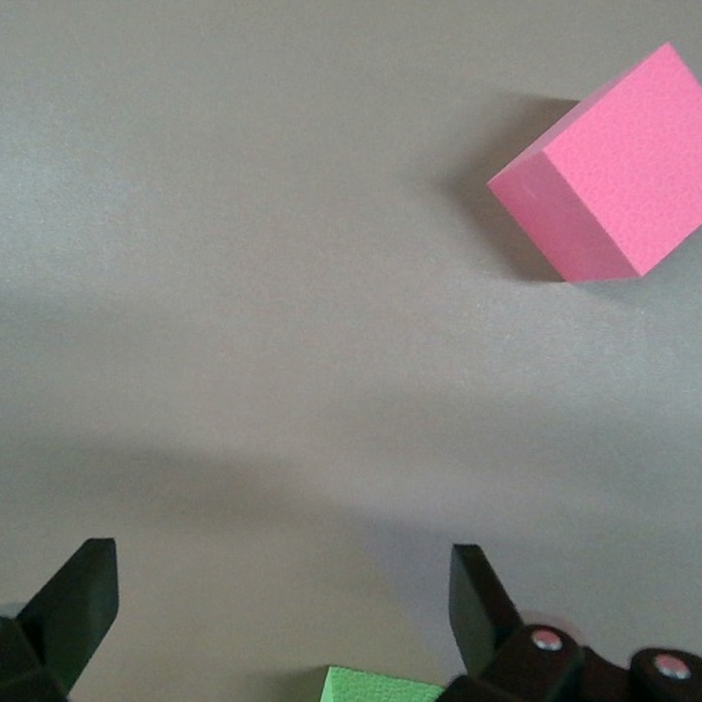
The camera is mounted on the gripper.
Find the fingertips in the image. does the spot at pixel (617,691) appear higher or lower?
lower

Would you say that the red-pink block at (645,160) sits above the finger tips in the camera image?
yes

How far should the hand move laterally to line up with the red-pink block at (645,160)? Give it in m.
right 0.123 meters

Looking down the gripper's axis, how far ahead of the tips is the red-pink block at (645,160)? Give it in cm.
about 4.2 centimeters

